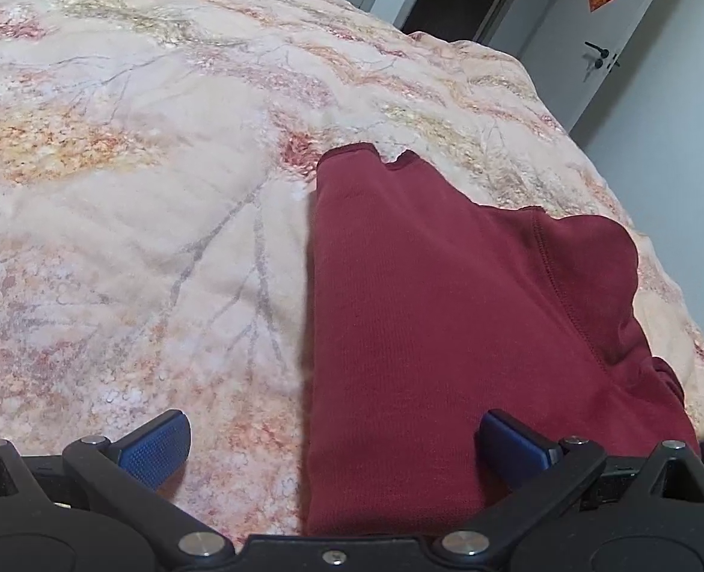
<question>Can you tell how far the floral bedspread at (88, 191) is from the camera? Reply in plain English.</question>
<answer>Roughly 0.221 m from the viewpoint.</answer>
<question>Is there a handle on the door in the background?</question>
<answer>Yes, the door has a dark handle.</answer>
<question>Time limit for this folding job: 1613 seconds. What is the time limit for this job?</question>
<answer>The time limit for this job is 1613 seconds.</answer>
<question>What is the direct line distance between the floral bedspread at (88, 191) and the point at (163, 153)? Reply in plain English.</question>
<answer>Roughly 0.074 m in a straight line.</answer>
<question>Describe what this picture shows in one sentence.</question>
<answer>A gripper with two blue-padded fingers is positioned over a dark red garment on a bed with a patterned cover, with a white door in the background.</answer>
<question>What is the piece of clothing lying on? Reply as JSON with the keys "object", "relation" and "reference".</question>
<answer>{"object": "garment", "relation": "on", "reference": "bed"}</answer>
<question>Range to the point at (282, 444)? Reply in plain English.</question>
<answer>The point at (282, 444) sits about 0.174 m away.</answer>
